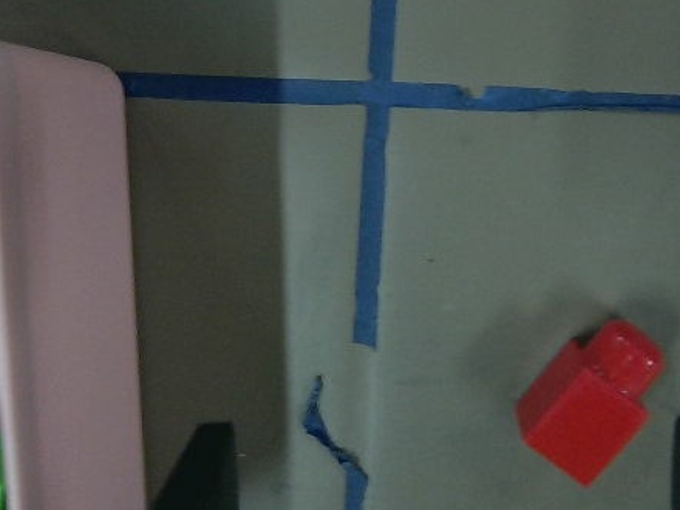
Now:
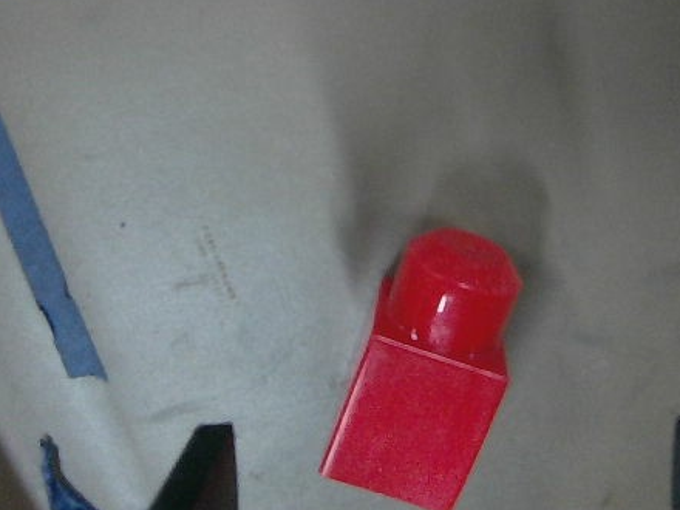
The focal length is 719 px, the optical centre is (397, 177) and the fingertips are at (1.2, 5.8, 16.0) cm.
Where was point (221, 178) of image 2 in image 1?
[495, 251]
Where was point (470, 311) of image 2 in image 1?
[638, 370]
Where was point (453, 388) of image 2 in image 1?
[618, 411]
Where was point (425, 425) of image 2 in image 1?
[594, 428]
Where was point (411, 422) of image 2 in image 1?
[587, 424]
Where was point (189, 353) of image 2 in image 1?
[433, 349]
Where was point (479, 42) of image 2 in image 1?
[675, 223]
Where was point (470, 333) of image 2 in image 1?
[635, 382]
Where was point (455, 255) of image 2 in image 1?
[633, 336]
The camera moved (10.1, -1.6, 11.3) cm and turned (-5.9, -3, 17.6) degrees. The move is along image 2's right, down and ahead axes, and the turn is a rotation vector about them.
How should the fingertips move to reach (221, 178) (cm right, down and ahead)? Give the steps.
In image 1: (495, 251)
Lens distortion: small
With the camera's turn undone = (495, 251) rotated by (5.9, 3, -17.6) degrees = (539, 139)
Parallax in x = 539 - 221 = 318 px
Pixels from centre = 539 - 397 = 142 px
Depth = (focal length * move right - pixels from centre * move ahead) / parallax = (719 * 10.1 - 142 * 11.3) / 318 = (7261.9 - 1604.6) / 318 = 5657.3 / 318 = 17.8 cm
Right of the camera = (x - centre x) * depth / focal length = (221 - 397) * 17.8 / 719 = -4.4 cm
Down from the camera = (y - centre y) * depth / focal length = (178 - 177) * 17.8 / 719 = 0.0 cm
From the fingertips = (right, down, depth) - fingertips = (-4.4, 0.0, 17.8) - (1.2, 5.8, 16.0) = (-5.6, -5.8, 1.8) cm
If I closed now, would that point be between the fingertips? no
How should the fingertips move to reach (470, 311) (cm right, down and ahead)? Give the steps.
In image 1: (638, 370)
Lens distortion: small
With the camera's turn undone = (638, 370) rotated by (5.9, 3, -17.6) degrees = (712, 210)
Parallax in x = 712 - 470 = 242 px
Pixels from centre = 712 - 397 = 315 px
Depth = (focal length * move right - pixels from centre * move ahead) / parallax = (719 * 10.1 - 315 * 11.3) / 242 = (7261.9 - 3559.5) / 242 = 3702.4 / 242 = 15.3 cm
Right of the camera = (x - centre x) * depth / focal length = (470 - 397) * 15.3 / 719 = 1.6 cm
Down from the camera = (y - centre y) * depth / focal length = (311 - 177) * 15.3 / 719 = 2.9 cm
From the fingertips = (right, down, depth) - fingertips = (1.6, 2.9, 15.3) - (1.2, 5.8, 16.0) = (0.4, -2.9, -0.7) cm
If I closed now, would that point be between the fingertips? no
